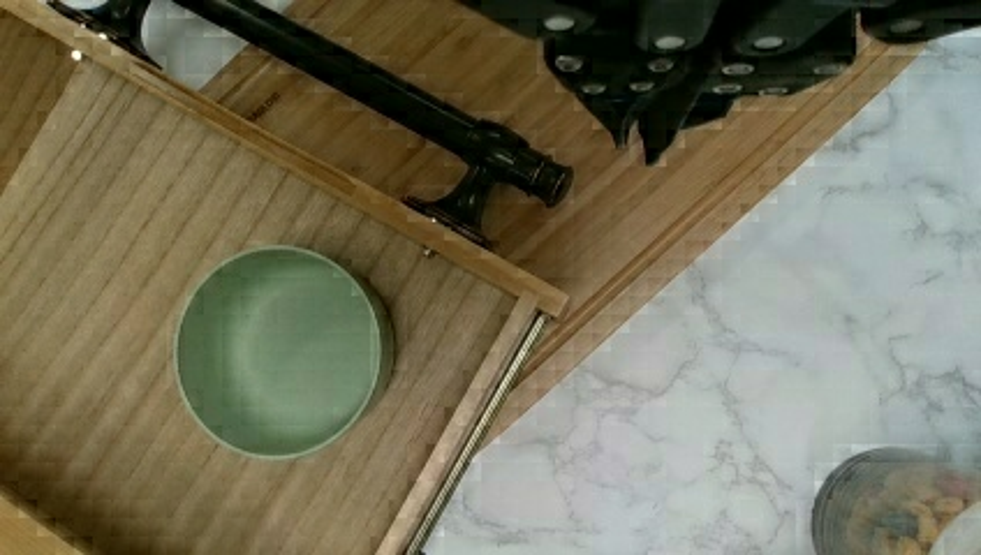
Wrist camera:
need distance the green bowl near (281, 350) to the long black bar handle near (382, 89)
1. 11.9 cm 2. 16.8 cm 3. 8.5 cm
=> 2
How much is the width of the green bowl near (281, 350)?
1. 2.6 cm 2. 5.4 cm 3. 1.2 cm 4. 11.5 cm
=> 4
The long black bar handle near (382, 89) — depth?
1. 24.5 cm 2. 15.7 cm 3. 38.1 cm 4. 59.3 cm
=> 3
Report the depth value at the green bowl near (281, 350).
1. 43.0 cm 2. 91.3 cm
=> 1
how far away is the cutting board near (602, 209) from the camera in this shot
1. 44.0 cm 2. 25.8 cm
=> 1
